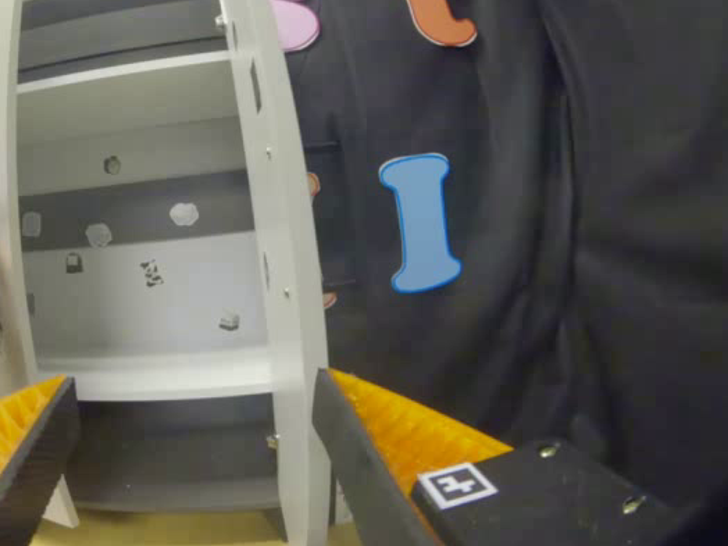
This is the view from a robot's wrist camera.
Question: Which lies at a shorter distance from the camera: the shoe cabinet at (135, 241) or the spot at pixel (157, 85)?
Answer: spot at pixel (157, 85)

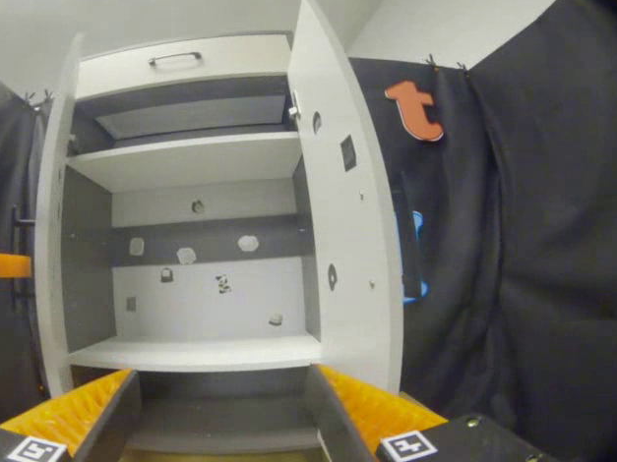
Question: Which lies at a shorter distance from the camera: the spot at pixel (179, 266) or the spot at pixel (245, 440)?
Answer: spot at pixel (245, 440)

